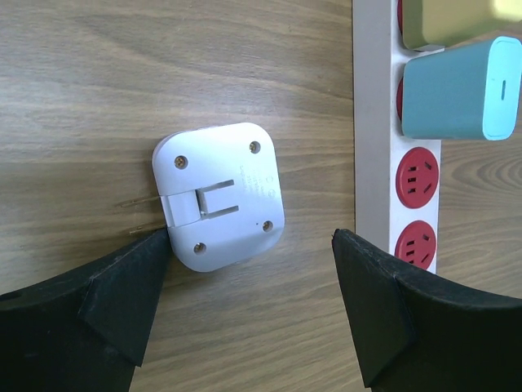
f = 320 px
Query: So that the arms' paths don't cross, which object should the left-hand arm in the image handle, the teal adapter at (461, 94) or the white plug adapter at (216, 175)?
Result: The white plug adapter.
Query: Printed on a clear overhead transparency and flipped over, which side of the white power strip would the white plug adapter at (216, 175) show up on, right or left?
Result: Right.
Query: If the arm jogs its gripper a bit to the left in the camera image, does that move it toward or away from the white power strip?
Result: Away from.
